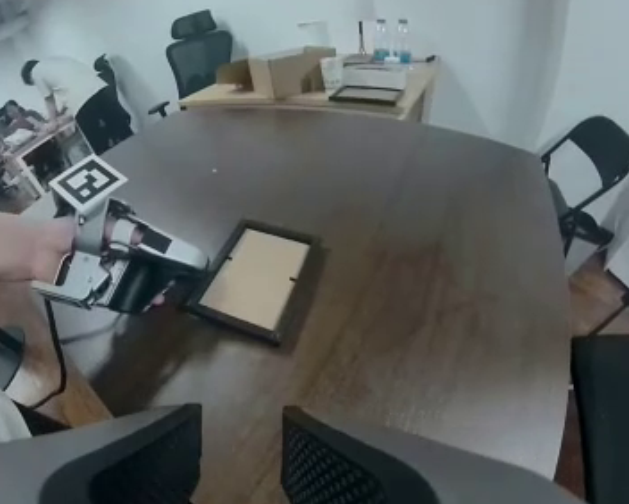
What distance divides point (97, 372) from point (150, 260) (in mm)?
136

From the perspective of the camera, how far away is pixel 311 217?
1.199ft

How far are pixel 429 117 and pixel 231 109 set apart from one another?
43.22 inches

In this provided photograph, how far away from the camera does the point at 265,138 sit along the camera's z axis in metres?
0.58

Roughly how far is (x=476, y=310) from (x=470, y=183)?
0.24 metres

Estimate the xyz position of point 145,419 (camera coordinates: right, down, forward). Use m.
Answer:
(-0.054, 0.055, 0.067)

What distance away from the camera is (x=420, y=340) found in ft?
0.77

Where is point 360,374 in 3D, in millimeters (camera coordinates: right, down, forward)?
(41, 100, 215)

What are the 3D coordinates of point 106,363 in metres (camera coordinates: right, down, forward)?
(-0.212, 0.115, 0.211)

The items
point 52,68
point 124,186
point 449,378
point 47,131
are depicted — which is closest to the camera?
point 449,378

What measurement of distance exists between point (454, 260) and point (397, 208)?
0.11m

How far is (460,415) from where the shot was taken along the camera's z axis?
187mm

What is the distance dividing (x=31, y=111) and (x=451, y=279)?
3375 millimetres

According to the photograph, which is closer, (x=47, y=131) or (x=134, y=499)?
(x=134, y=499)

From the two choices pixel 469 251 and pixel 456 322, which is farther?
pixel 469 251

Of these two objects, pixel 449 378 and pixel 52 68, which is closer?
pixel 449 378

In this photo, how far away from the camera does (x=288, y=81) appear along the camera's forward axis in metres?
0.78

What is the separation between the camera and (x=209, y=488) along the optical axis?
145 mm

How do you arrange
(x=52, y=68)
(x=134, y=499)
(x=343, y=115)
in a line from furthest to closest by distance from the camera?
1. (x=52, y=68)
2. (x=343, y=115)
3. (x=134, y=499)

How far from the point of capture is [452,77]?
122.3cm

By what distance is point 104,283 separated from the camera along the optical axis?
0.706 feet

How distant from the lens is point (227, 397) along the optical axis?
19.8 cm
